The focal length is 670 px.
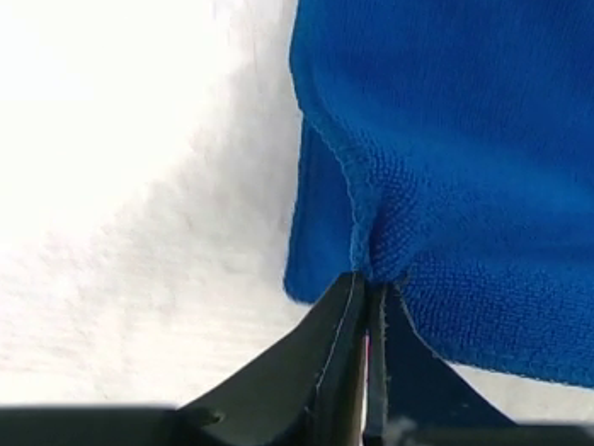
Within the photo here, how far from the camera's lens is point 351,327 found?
11.2 centimetres

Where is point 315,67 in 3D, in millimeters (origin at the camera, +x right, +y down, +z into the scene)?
(6, -44, 189)

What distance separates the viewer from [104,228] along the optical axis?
21.8 centimetres

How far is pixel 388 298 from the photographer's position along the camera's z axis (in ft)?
0.412

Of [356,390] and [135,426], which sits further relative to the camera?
[356,390]

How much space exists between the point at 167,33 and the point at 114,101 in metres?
0.026

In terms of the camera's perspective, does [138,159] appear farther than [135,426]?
Yes

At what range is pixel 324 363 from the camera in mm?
95

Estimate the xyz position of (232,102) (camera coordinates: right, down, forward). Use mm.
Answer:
(-18, -35, 201)

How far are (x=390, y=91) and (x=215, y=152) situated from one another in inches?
2.22

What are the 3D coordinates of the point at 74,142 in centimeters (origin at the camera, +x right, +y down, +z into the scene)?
(-6.5, -2.4, 20.7)

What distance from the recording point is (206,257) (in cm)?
22.1

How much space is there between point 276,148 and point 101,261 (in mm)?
68

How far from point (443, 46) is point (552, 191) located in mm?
54

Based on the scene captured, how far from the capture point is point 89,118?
0.204 meters

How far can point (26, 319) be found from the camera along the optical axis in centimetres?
23.1

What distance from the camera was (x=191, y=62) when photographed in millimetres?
196

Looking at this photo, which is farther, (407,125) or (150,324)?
(150,324)

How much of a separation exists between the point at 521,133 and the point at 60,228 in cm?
14.4

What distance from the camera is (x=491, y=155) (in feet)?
0.630

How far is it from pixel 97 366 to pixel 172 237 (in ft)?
0.185

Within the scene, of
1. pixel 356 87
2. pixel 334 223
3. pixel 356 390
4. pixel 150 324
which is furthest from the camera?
pixel 150 324

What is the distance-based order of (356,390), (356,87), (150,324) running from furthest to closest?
(150,324) → (356,87) → (356,390)
